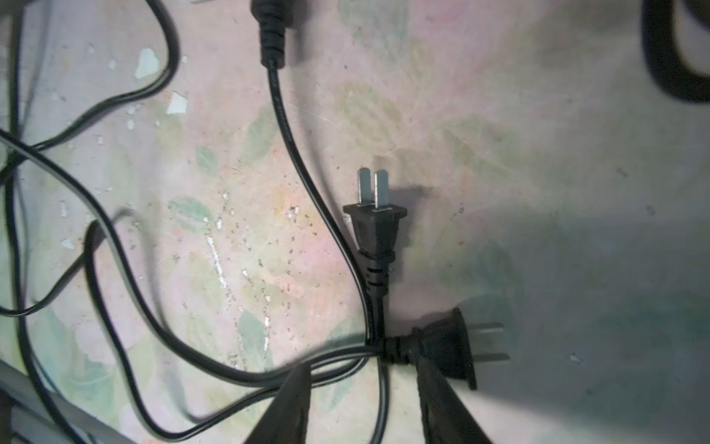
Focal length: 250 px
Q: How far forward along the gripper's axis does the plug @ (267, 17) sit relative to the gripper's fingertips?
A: 74 mm.
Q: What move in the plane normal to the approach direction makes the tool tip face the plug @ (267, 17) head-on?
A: Left 41 mm, then up 116 mm.
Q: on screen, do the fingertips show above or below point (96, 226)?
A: Below.
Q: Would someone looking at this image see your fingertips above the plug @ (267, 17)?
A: No.
